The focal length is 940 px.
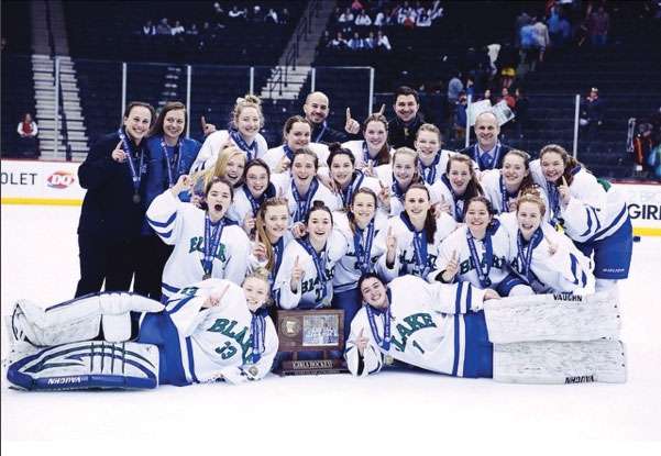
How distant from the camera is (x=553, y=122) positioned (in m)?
11.3

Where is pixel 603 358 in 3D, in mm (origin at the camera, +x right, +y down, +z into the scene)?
(1265, 607, 4359)

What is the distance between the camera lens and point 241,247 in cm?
443

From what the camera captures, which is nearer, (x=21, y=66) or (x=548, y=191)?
(x=548, y=191)

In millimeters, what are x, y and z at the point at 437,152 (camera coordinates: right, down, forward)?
(599, -426, 5277)

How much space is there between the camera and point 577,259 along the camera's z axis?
454 cm

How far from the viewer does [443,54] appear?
1578 cm

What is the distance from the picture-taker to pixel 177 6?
1831cm

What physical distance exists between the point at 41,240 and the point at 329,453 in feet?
21.4

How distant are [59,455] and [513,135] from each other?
30.3ft

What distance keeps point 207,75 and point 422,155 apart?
25.4ft

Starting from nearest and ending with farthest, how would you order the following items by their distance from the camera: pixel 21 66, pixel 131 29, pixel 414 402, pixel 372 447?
1. pixel 372 447
2. pixel 414 402
3. pixel 21 66
4. pixel 131 29

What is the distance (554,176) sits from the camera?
4.82 meters

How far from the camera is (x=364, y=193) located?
14.9 feet

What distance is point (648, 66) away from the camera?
10.9 meters

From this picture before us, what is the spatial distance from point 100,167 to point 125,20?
13960 millimetres

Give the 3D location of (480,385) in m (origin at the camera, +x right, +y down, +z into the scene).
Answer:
(0.67, 0.71, 4.23)

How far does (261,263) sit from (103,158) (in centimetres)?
94

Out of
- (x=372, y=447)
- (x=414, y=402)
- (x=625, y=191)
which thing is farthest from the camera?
(x=625, y=191)

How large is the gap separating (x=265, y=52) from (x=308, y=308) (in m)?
13.0

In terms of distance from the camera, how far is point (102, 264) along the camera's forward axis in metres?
4.71

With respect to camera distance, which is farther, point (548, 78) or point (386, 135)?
point (548, 78)
